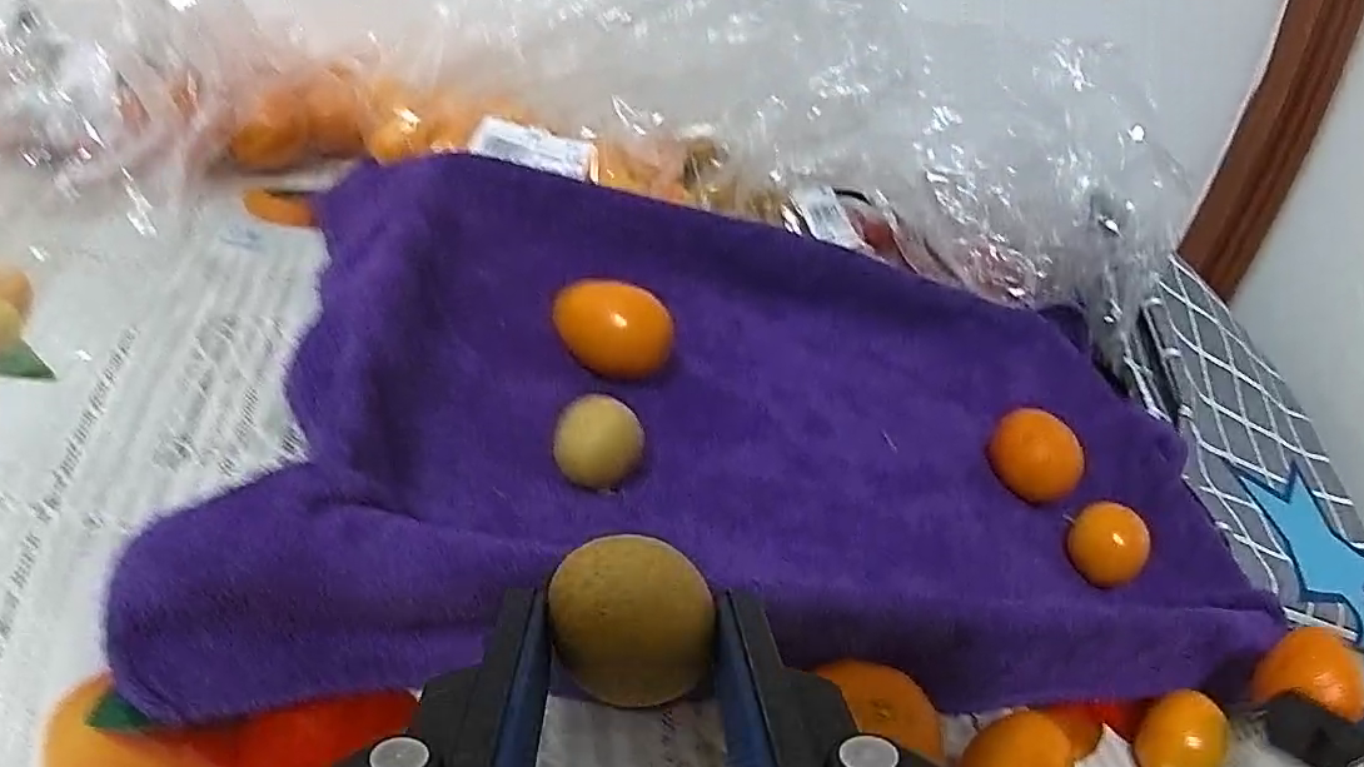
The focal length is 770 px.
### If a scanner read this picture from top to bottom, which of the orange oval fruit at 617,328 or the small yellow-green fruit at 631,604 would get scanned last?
The small yellow-green fruit

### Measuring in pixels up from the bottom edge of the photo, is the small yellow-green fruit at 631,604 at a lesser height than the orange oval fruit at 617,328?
Yes

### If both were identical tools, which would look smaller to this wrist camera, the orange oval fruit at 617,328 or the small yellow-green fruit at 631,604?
The orange oval fruit

